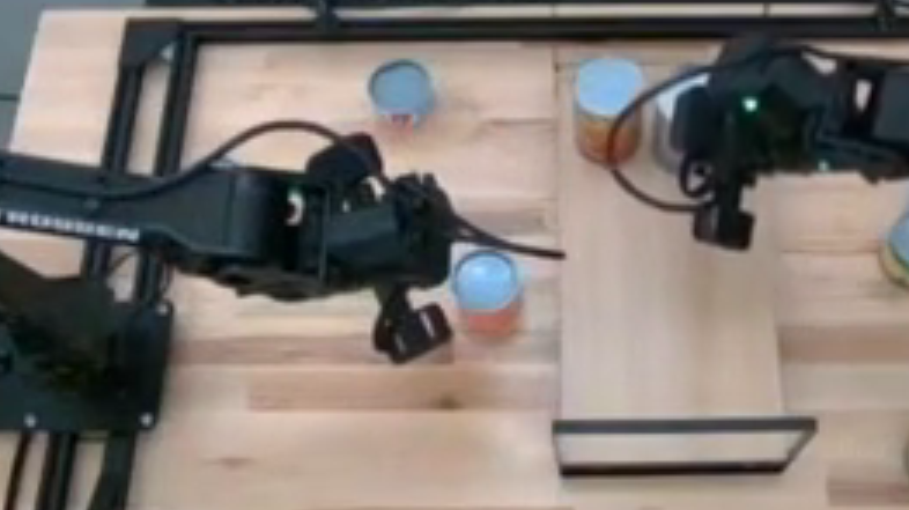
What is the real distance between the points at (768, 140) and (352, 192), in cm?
33.7
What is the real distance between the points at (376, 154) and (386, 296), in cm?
11.5
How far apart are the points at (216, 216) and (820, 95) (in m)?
0.43
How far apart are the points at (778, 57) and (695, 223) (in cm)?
18.2
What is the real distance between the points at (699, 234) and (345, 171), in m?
0.29
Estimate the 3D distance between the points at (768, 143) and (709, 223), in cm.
8.4
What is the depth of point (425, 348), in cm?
86.6
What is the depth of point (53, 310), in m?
0.88
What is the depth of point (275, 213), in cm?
73.6
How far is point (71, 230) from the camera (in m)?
0.70
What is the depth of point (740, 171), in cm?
93.3
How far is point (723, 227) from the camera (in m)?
0.92
